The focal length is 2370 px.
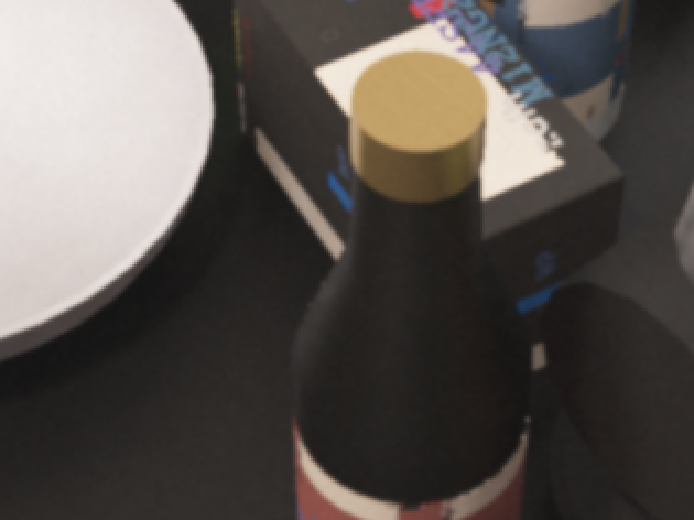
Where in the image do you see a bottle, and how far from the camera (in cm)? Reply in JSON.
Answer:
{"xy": [410, 413], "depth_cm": 56.5}

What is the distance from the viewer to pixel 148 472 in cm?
73.4

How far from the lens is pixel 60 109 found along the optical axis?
81.6 centimetres

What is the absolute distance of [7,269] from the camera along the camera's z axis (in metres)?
0.78

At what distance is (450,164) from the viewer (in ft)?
1.68
